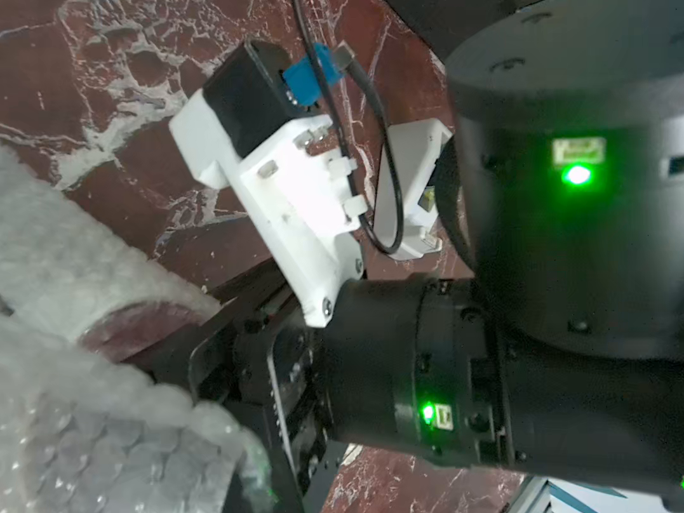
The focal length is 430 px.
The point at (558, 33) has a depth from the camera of 4 inches.
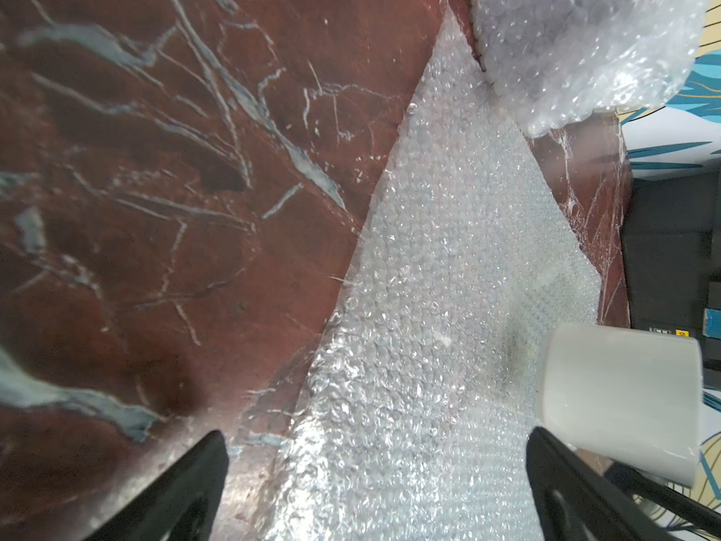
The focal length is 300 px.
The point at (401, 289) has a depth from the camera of 7 inches.
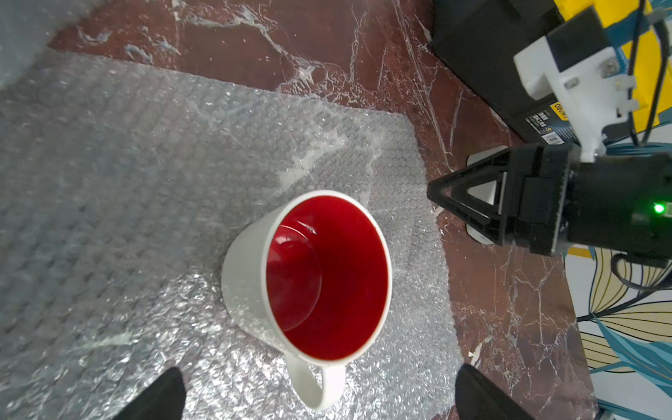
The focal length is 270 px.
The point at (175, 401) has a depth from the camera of 3 inches.
